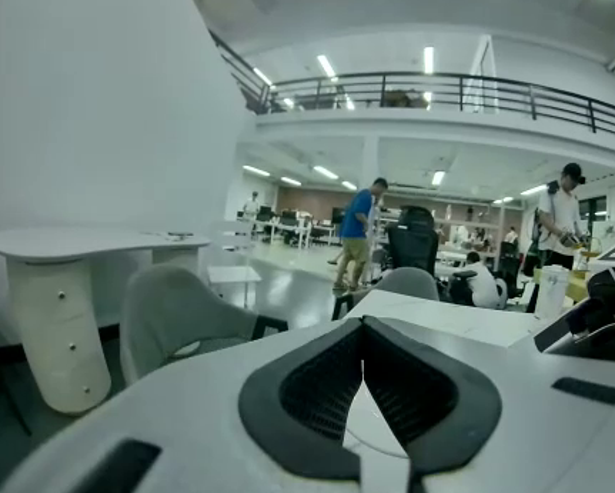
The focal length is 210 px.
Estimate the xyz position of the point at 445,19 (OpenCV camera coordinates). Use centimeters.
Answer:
(235.0, -420.1, 210.9)

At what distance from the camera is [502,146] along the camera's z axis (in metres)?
2.093

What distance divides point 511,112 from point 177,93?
451.5 centimetres

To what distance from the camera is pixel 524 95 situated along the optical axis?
1.863 m

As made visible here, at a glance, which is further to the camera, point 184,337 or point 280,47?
point 280,47

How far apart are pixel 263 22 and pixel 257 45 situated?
0.595 m

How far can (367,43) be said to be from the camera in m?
3.898

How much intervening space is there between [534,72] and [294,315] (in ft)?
18.648

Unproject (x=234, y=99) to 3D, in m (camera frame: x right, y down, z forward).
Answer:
(-0.754, -1.351, 1.776)

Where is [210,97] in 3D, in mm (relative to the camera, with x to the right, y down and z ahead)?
(-862, -1177, 1520)

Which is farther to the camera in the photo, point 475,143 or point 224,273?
point 475,143

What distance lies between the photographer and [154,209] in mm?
1402

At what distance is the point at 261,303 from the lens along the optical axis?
280.6 cm

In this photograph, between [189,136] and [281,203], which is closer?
[189,136]

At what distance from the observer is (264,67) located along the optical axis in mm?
5585

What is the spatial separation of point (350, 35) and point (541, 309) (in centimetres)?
532.9

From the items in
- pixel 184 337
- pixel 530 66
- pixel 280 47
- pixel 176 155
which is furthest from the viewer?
pixel 280 47

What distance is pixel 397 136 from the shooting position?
2.800 m

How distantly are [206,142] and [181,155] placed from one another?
262mm

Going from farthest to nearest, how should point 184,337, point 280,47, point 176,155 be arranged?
point 280,47, point 176,155, point 184,337

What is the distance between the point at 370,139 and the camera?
299.5 centimetres

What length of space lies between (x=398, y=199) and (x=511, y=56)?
419.8 cm

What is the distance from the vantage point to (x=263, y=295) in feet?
10.073
